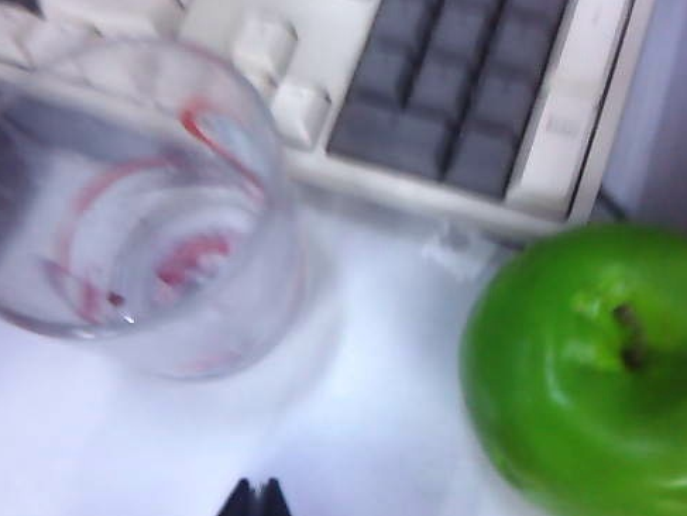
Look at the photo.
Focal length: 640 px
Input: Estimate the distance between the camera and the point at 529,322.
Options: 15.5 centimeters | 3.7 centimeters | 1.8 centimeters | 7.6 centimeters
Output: 15.5 centimeters
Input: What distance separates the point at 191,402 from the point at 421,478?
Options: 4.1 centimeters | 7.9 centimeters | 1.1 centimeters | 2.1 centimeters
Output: 7.9 centimeters
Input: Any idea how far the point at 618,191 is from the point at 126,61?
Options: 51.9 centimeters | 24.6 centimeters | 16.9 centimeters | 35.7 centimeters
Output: 16.9 centimeters
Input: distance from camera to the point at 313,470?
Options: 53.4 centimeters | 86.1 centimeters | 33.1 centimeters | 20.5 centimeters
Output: 20.5 centimeters
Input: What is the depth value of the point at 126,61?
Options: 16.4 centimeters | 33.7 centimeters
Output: 16.4 centimeters
